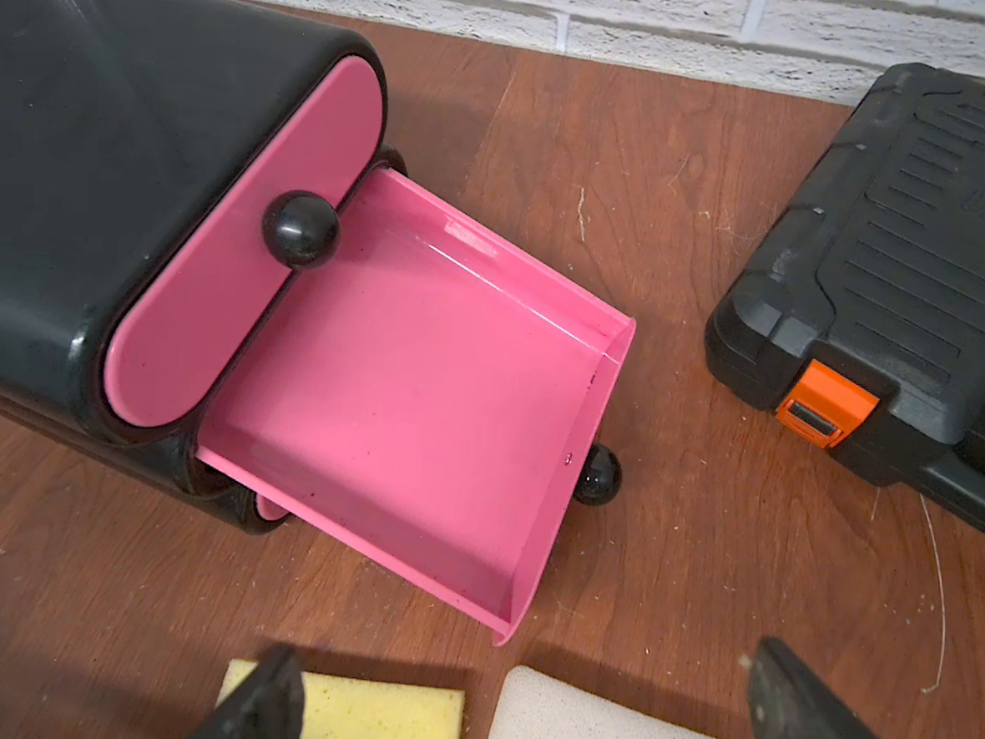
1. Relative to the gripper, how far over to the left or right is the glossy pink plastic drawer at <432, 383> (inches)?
2.1 left
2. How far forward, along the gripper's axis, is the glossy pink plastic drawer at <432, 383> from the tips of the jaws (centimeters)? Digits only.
20.2
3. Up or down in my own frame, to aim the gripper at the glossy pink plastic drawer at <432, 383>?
down
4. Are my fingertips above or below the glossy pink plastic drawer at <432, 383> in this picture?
below
